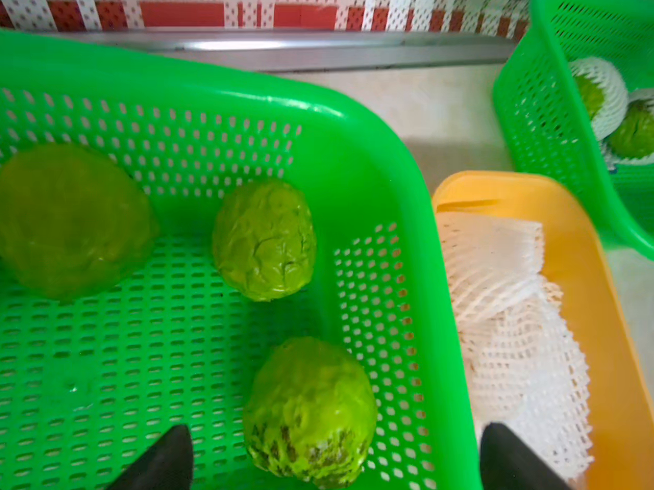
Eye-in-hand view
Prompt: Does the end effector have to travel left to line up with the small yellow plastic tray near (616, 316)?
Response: no

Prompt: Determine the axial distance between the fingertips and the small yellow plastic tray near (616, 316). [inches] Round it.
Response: approximately 6 inches

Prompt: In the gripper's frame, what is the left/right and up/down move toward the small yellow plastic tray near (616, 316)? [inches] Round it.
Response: 8 inches to the right, 3 inches down

